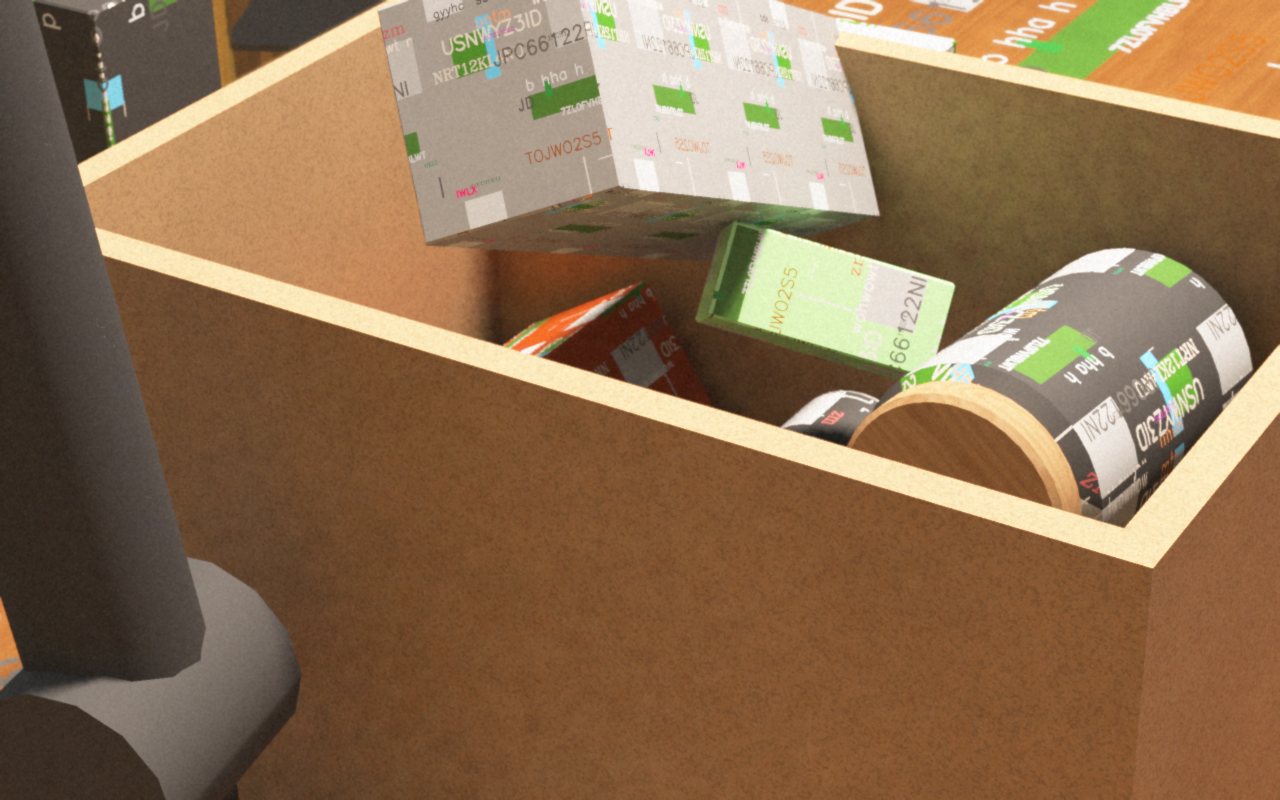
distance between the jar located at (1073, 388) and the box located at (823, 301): 9 cm.
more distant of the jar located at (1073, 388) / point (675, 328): Point (675, 328).
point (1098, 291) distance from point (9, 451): 34 cm.
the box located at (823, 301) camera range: 81 cm.
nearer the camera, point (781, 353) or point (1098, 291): Point (1098, 291).
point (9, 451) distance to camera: 66 cm.
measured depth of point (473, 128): 73 cm.
